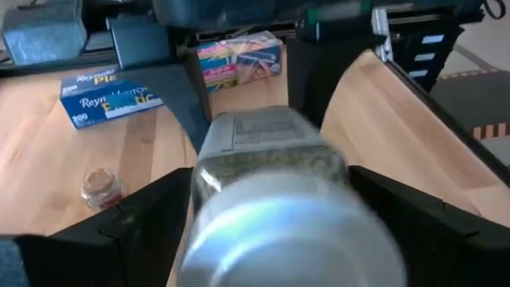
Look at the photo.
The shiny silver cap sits 5.5 centimetres from the gripper's fingertips.
